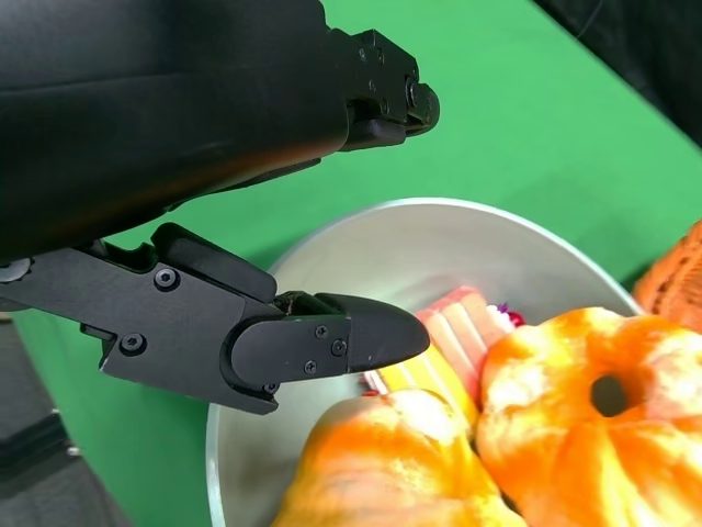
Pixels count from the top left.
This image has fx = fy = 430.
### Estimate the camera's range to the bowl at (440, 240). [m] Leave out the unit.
0.24

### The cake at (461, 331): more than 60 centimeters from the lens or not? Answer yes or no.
no

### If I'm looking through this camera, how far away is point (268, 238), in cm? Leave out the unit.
28

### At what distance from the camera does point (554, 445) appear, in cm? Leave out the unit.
18

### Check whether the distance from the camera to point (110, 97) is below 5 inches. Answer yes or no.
yes

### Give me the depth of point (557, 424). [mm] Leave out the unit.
187

